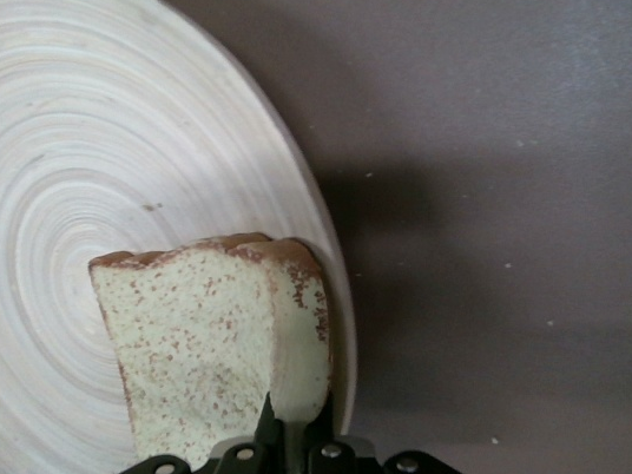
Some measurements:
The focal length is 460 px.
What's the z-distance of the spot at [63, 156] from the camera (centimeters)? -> 22.9
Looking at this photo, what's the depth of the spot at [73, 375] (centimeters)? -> 26.7
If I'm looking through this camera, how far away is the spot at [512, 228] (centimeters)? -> 17.5
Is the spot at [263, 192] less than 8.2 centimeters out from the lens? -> no
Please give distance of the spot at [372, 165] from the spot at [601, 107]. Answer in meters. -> 0.085
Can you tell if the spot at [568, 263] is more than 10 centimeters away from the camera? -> yes
